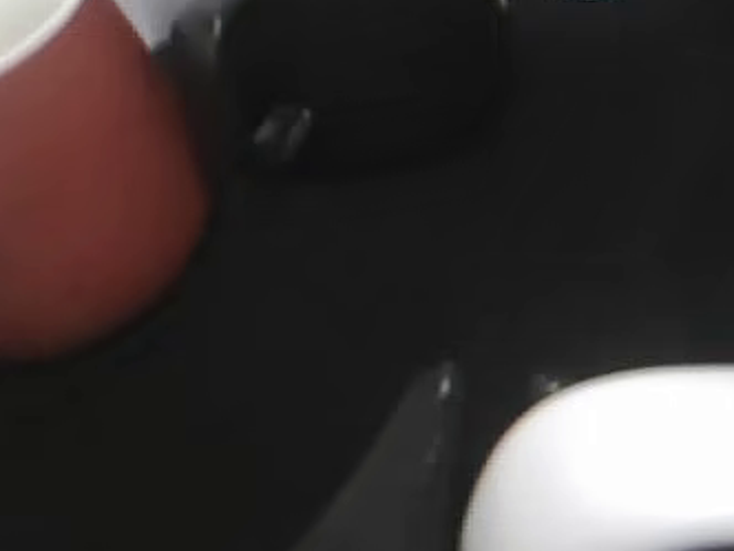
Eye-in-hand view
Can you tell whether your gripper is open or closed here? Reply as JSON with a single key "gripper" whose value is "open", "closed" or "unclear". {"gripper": "unclear"}
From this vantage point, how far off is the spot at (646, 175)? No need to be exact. About 10 inches.
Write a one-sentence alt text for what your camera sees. A blurry close-up of a reddish rounded object with a pale rim and a glossy white rounded object against a dark background.
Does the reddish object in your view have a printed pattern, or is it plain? It looks plain, with a smooth reddish side and no printed pattern that can be seen.
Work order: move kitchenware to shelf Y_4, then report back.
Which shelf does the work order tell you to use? Shelf Y_4
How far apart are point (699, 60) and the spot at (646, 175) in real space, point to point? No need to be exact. Looks like 2 inches.
